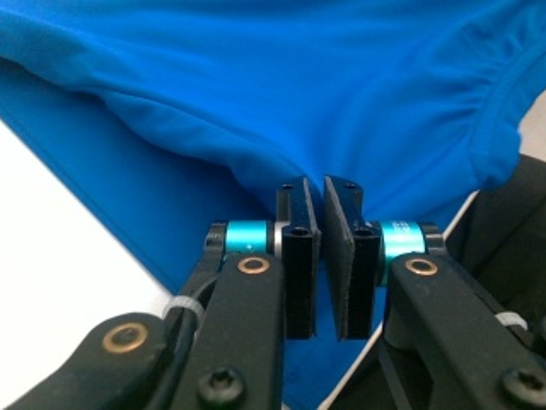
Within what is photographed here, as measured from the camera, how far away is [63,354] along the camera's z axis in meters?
0.120

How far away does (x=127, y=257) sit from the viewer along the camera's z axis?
13.7cm

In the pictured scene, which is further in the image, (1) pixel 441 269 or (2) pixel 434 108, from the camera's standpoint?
(2) pixel 434 108

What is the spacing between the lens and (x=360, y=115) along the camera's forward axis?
0.164 m

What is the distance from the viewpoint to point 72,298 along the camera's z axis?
0.128 m

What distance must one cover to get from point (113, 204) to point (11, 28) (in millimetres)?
84

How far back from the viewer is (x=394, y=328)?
0.244 feet

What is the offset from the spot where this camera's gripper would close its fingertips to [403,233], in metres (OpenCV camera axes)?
(0.018, 0.005, -0.025)

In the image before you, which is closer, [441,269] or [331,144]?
[441,269]

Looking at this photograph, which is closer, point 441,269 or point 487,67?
point 441,269

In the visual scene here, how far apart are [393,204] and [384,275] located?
0.194 ft

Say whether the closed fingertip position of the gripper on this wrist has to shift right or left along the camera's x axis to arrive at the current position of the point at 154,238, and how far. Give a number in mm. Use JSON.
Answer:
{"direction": "left", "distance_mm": 54}

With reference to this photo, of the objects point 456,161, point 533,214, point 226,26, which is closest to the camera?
point 456,161

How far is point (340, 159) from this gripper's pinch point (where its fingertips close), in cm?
4.6

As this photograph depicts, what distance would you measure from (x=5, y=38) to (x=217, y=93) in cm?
8.6

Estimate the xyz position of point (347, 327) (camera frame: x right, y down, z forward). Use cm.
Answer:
(1.7, 2.8, 8.6)

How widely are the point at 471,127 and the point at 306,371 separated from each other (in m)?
0.131

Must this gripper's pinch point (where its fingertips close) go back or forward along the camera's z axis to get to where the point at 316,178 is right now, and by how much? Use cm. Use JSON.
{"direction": "forward", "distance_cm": 2.4}

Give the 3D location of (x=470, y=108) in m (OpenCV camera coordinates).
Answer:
(0.093, -0.046, 0.172)

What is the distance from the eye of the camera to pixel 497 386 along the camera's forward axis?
0.151ft

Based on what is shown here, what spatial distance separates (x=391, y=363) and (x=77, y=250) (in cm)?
11.4

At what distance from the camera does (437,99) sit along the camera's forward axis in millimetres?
174

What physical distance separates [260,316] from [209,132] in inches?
3.67

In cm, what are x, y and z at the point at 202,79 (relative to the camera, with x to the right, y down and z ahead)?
(-3.2, -5.6, 16.6)

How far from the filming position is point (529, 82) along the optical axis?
181mm

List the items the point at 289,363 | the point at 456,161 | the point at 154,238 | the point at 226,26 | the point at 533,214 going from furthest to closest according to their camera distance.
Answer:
the point at 533,214 > the point at 226,26 > the point at 456,161 > the point at 154,238 > the point at 289,363

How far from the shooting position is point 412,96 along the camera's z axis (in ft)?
0.566
